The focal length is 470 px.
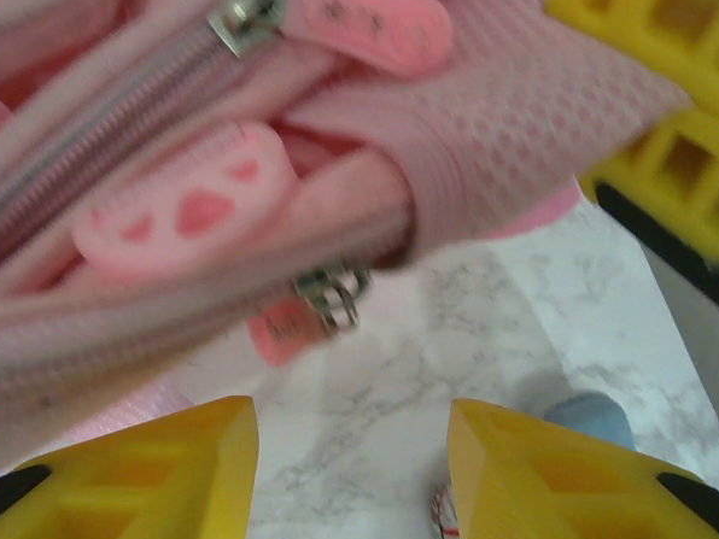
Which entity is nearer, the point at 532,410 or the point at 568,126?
the point at 568,126

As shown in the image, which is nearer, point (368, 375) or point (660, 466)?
point (660, 466)

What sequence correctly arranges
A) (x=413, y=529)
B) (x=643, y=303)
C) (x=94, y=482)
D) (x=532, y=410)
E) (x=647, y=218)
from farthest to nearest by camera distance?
(x=643, y=303) → (x=532, y=410) → (x=413, y=529) → (x=647, y=218) → (x=94, y=482)

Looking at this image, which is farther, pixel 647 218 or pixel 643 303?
pixel 643 303

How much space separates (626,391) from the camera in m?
0.365

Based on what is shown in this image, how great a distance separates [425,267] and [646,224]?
0.233m

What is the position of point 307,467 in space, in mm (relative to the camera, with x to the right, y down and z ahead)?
(-28, 105, 248)

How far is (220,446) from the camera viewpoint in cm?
7.1

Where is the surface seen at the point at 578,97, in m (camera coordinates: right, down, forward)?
(0.033, -0.026, 0.073)

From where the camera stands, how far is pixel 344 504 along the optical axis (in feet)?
0.823

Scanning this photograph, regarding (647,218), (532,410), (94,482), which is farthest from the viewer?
(532,410)

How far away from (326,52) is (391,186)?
34 millimetres

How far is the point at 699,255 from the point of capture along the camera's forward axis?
0.081 m

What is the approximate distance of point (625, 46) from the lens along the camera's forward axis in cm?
7.7

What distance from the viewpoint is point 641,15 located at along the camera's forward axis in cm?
7.5

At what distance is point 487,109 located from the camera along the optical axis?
0.232ft

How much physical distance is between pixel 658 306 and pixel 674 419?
9.3 centimetres

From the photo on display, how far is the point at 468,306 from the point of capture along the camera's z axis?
32.5cm

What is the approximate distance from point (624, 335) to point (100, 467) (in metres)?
0.405

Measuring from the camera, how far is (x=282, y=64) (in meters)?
0.083

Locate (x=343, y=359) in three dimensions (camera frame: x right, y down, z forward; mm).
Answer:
(-10, 53, 275)

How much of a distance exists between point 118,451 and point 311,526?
0.202 meters

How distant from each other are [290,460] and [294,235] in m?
0.211
